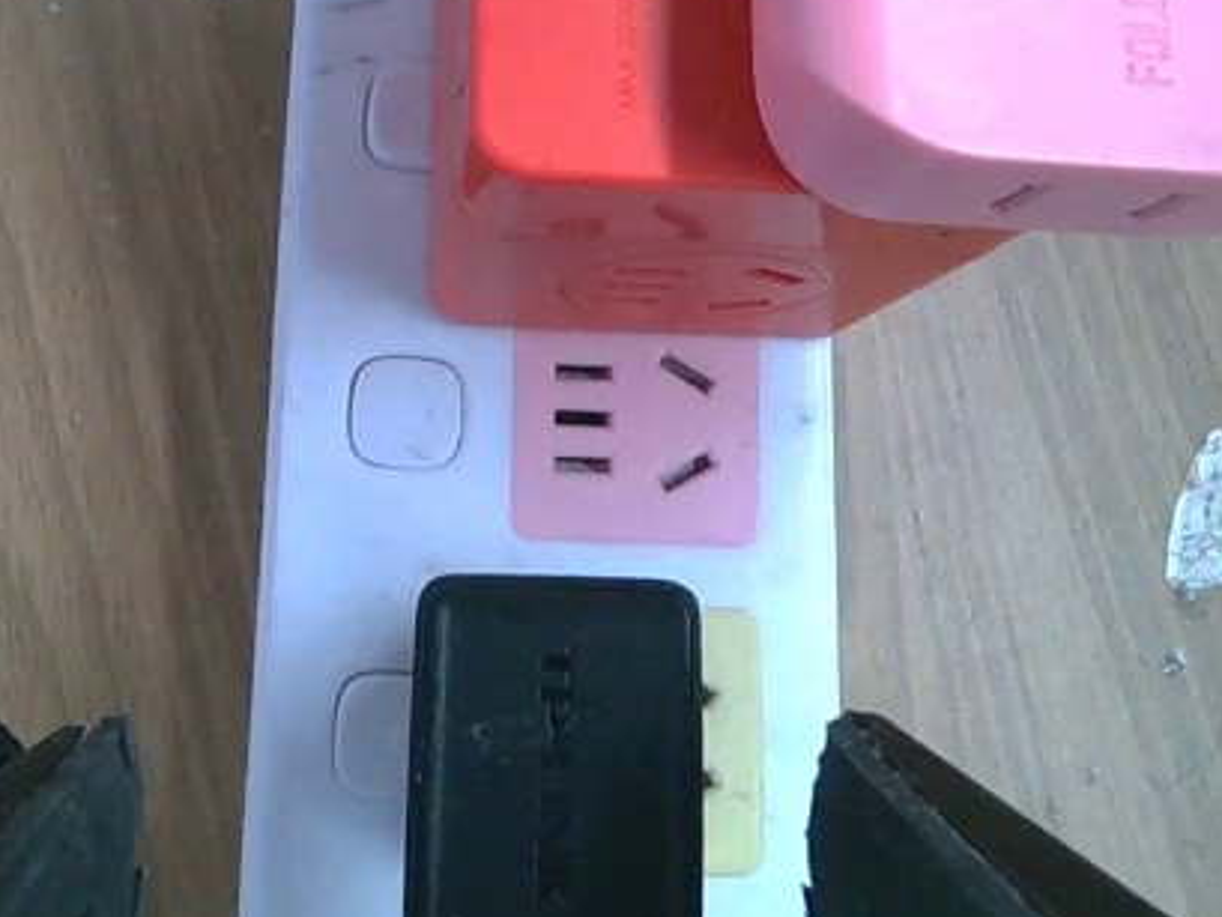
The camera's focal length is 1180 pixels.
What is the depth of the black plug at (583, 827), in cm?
10.1
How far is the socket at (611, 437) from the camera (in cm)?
16.1
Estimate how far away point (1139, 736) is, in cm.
18.7
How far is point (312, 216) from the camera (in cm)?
16.3
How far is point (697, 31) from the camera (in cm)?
10.4
